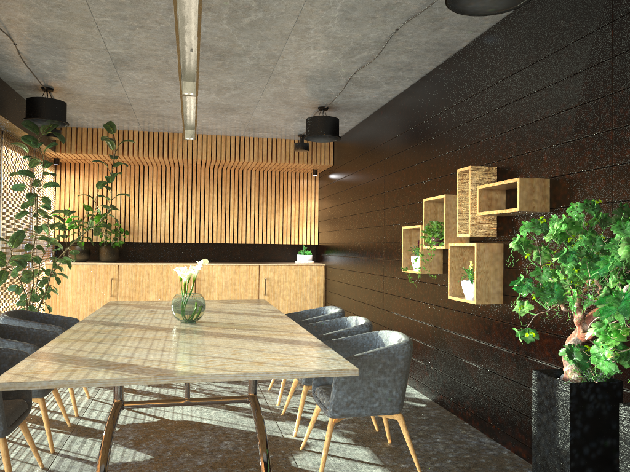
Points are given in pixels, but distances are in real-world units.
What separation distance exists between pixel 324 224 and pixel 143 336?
671cm

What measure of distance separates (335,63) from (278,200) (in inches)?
208

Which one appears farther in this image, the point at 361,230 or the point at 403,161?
the point at 361,230

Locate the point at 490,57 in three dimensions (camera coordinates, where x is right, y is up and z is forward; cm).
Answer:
(150, 153, 468)

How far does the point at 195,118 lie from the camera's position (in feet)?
18.3

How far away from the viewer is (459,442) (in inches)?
176

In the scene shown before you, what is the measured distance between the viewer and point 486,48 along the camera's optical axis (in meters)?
4.74

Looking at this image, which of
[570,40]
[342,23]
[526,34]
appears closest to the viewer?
[570,40]

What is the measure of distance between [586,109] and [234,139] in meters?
6.75

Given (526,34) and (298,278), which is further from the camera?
(298,278)

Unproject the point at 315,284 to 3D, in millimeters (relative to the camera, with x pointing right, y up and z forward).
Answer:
(17, -907, 10249)

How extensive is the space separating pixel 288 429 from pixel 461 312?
1.90 meters

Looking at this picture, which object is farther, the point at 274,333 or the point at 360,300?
the point at 360,300

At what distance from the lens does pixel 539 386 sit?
3105 mm

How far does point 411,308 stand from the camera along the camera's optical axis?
6244 millimetres

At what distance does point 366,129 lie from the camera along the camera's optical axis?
7988mm

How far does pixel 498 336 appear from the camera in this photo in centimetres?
449

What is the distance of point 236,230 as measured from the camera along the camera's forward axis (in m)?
10.5

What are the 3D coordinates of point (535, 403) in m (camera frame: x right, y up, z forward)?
(1.27, -0.97, 3.14)

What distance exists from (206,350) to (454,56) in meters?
3.72

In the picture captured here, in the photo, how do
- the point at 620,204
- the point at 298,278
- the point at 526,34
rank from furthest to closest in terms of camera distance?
1. the point at 298,278
2. the point at 526,34
3. the point at 620,204

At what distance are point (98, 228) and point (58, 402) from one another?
3530mm

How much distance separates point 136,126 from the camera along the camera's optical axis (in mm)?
8799
